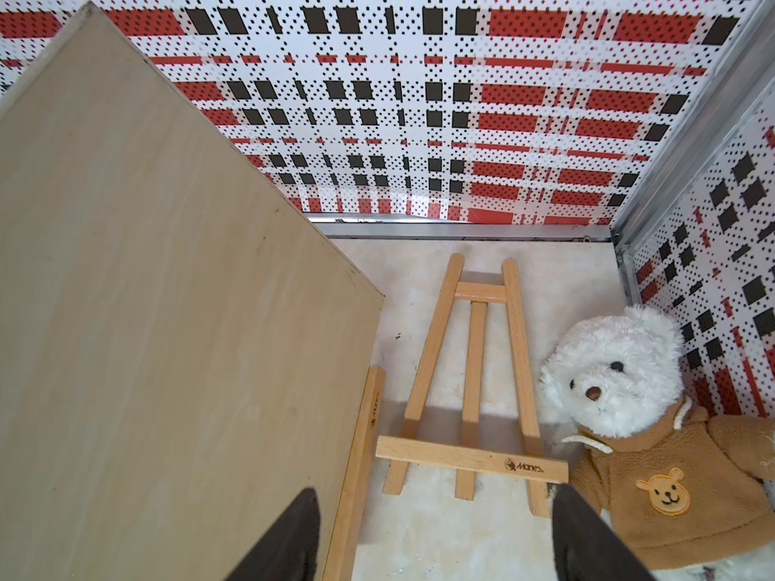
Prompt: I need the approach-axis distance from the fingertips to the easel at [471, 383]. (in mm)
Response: 276 millimetres.

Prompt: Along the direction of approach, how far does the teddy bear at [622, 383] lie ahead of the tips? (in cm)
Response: 20.7 centimetres.

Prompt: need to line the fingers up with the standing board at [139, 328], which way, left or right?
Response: Left.

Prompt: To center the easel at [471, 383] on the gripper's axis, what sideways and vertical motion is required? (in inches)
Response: Right: 1.9 inches, down: 6.7 inches.

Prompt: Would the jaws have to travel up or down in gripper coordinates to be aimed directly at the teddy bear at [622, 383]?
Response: Down.

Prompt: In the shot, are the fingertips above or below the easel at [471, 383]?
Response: Below.

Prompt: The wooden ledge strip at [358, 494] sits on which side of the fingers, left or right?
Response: Left.

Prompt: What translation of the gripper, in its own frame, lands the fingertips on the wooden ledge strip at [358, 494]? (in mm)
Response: Left: 70 millimetres, down: 213 millimetres, forward: 170 millimetres.

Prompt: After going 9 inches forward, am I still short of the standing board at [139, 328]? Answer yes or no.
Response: No.

